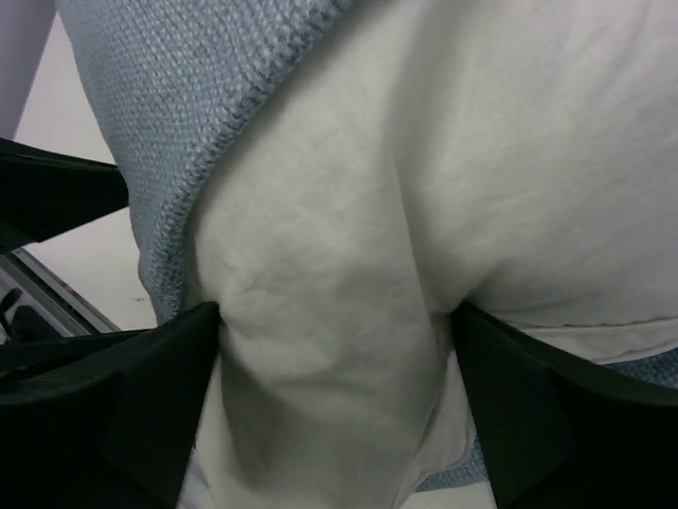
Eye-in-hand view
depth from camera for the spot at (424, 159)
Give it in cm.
11.6 centimetres.
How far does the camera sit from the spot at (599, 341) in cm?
12.3 centimetres.
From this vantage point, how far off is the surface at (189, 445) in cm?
12.0 centimetres.
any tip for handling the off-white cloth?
Pinch a loose fold of it gently and move slowly so it doesn't slip or snag.
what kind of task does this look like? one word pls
Fabric-handling
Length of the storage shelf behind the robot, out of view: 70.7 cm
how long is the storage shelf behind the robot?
70.7 cm
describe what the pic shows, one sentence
A close-up of wrinkled off-white cloth alongside blue-grey textured fabric, with dark gripper fingers at the lower left and right.
